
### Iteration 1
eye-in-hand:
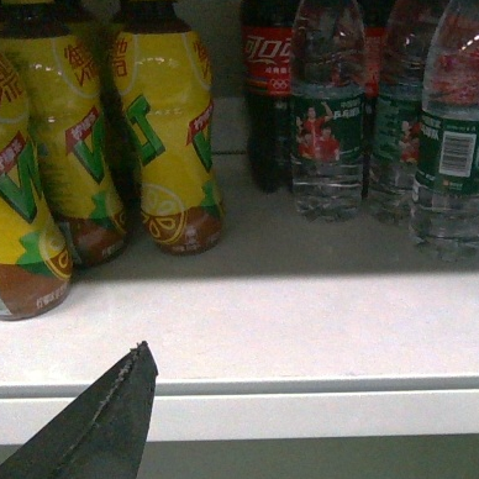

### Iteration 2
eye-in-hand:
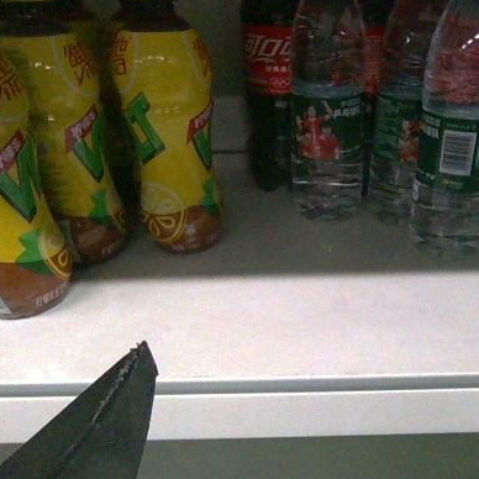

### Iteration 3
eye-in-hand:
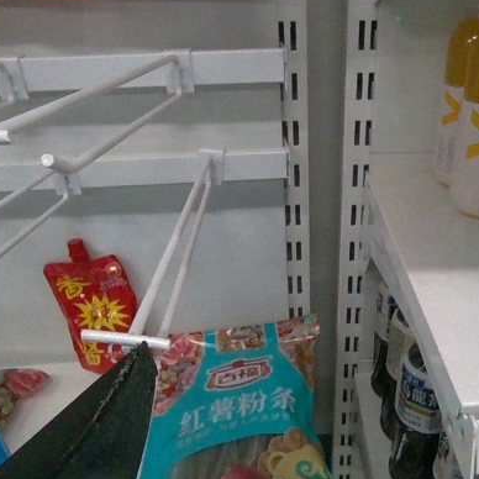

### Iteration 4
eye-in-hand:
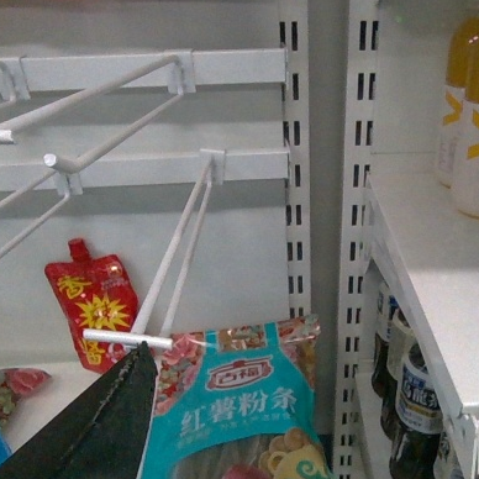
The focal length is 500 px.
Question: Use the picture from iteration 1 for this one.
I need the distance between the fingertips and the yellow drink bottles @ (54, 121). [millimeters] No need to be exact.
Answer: 304

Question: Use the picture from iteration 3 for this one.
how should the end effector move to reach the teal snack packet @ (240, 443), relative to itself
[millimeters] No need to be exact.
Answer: left 77, down 323 and forward 243

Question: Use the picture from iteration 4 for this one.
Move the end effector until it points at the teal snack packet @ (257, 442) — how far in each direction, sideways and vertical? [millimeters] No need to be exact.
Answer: left 60 and down 319

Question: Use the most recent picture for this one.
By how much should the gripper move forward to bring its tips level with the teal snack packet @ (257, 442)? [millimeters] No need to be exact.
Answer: 241

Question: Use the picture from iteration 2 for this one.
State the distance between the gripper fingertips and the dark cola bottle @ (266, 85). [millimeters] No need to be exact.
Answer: 402

